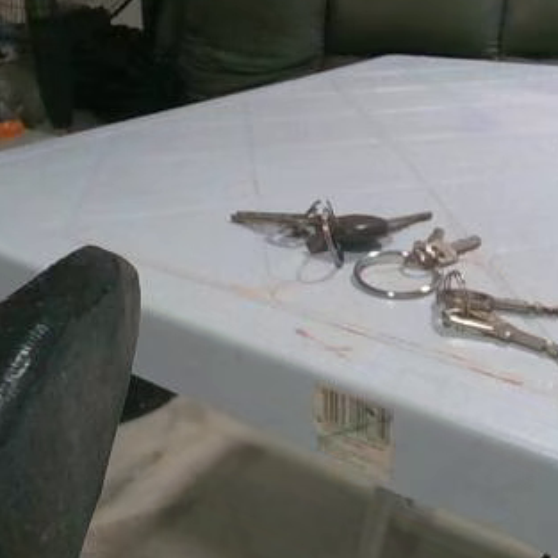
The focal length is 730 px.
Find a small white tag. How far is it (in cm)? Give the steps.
Pixel: (355, 428)
Endpoints: (315, 418), (393, 448)
Size in pixels = √((393 − 315)² + (448 − 418)²) = 84 px
True size ≈ 3.4 cm
Distance from the camera = focal length × true size / size in pixels = 730 × 3.4 / 84 = 29.5 cm
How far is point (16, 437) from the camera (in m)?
0.063
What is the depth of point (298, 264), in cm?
36.2
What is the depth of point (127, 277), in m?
0.098
